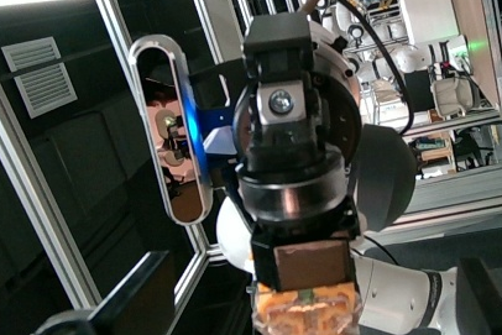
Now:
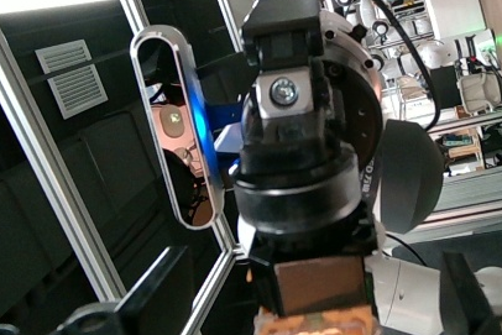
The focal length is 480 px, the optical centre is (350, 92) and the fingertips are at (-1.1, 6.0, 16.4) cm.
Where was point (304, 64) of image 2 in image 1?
[298, 78]
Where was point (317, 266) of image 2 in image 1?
[309, 249]
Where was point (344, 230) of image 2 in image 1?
[332, 219]
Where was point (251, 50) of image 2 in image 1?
[251, 64]
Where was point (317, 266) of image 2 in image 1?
[309, 249]
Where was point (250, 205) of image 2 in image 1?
[255, 198]
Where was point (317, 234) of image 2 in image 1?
[310, 222]
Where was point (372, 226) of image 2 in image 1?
[356, 216]
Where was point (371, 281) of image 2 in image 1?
[353, 264]
